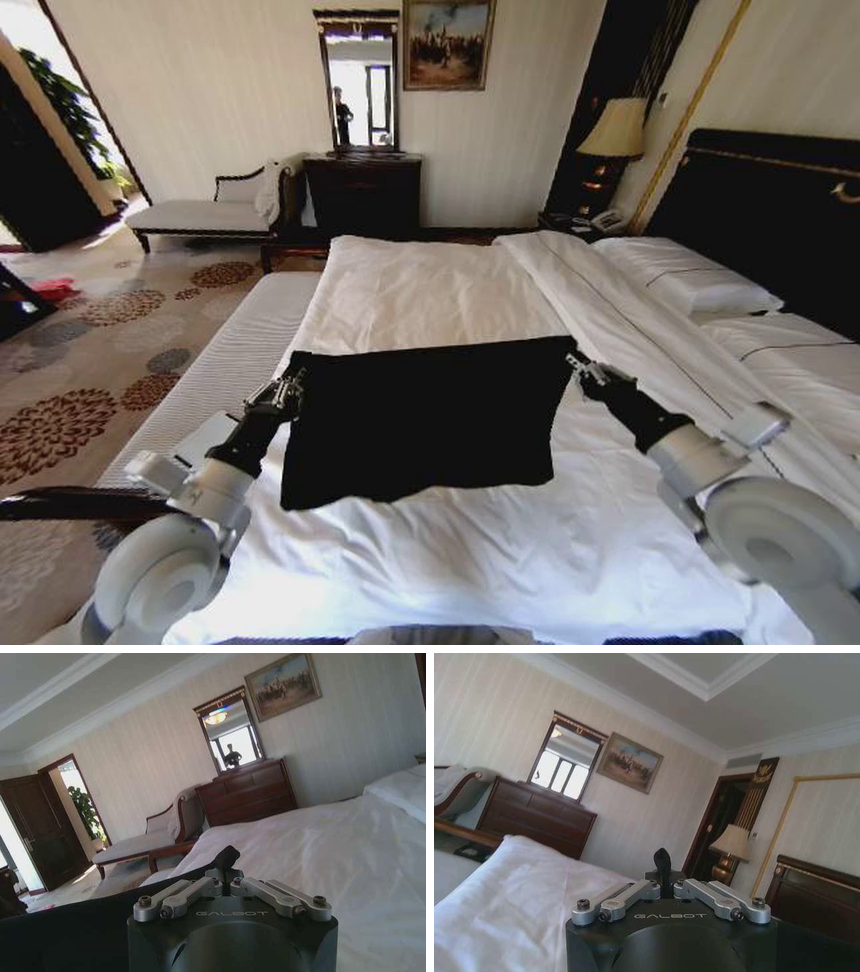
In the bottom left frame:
the bed near <346, 845> vs pixel <213, 711> closest	the bed near <346, 845>
pixel <50, 826> depth from viewpoint	471 cm
lens-to-pixel <248, 758> distance	356 cm
pixel <97, 808> observed depth	464 cm
